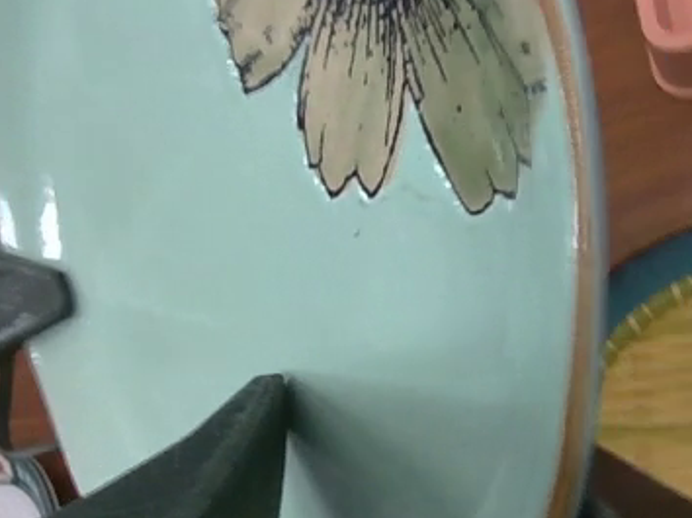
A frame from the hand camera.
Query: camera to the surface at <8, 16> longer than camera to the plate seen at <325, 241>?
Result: Yes.
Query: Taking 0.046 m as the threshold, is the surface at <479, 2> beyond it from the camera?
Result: Yes.
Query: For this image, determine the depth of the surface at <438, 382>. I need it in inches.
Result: 4.1 in.
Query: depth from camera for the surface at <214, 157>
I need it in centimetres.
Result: 15.8 cm.
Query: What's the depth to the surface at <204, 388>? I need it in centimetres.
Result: 16.8 cm.
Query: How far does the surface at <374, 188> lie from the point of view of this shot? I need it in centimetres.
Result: 11.6 cm.
